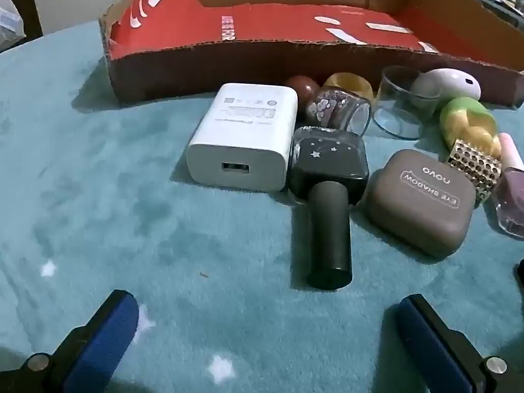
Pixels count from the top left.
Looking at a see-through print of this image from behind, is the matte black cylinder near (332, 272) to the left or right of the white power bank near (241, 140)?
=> Left.
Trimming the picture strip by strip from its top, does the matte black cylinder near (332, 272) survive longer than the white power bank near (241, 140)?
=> Yes.
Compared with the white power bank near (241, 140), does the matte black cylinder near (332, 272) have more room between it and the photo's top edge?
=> Yes.
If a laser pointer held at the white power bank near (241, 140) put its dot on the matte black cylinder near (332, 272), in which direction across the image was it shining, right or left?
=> Right.
